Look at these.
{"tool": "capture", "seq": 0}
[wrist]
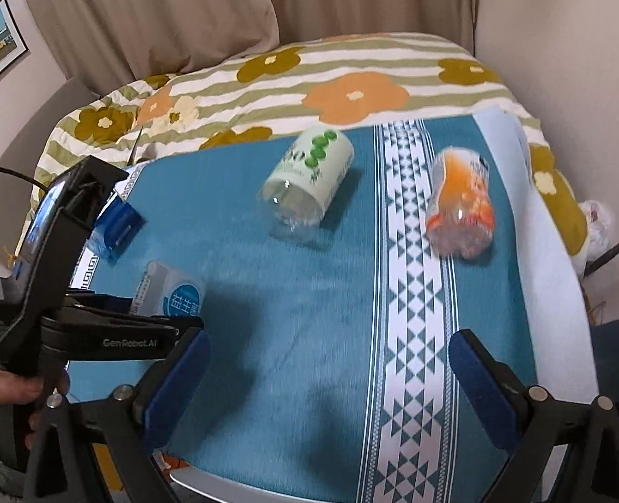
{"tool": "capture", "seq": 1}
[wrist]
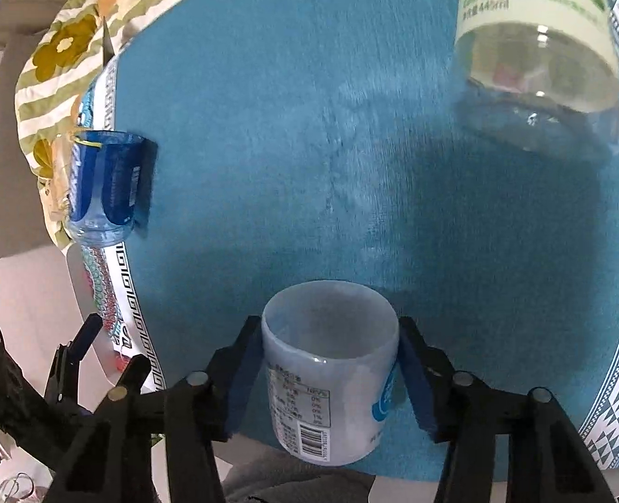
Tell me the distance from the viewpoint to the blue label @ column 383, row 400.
4.0in
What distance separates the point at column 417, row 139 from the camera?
4.4in
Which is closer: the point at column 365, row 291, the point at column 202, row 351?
The point at column 365, row 291
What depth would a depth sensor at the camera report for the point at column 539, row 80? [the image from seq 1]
3.0in
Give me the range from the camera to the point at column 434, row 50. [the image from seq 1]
3.7in
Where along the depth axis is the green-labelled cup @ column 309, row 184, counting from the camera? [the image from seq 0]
9.2in
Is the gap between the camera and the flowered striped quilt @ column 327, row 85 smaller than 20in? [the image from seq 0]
No
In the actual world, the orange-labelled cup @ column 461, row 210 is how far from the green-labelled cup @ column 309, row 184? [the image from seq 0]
4.9in
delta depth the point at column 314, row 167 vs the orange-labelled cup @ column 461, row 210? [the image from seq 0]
2.0in
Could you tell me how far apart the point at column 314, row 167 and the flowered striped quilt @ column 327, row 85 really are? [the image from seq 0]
26.4in
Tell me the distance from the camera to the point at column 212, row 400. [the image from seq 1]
2.8in
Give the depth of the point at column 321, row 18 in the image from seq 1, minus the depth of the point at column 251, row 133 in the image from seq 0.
-23.8in
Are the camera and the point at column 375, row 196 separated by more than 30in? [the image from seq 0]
No
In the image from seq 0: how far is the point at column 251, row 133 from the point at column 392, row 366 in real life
27.5in
